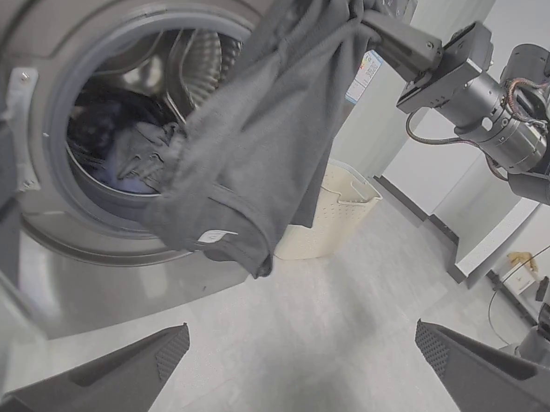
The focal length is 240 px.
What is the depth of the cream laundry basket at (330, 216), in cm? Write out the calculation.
Physical size ≈ 44.6 cm
Edges: (305, 258), (358, 174)
Apparent size = √((358 - 305)² + (258 - 174)²) = 99 px
Depth = focal length × physical size / apparent size = 240 × 44.6 / 99 = 108.1 cm
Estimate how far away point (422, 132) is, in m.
2.20
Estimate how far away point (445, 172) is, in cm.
216.0
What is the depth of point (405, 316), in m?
1.01
